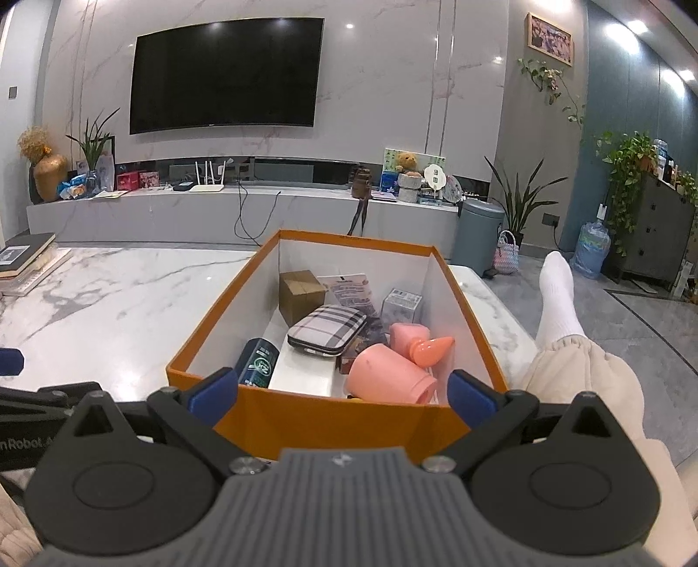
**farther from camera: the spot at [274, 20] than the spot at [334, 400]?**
Yep.

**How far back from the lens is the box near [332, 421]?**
0.6 feet.

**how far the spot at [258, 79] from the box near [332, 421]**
6.2 feet.

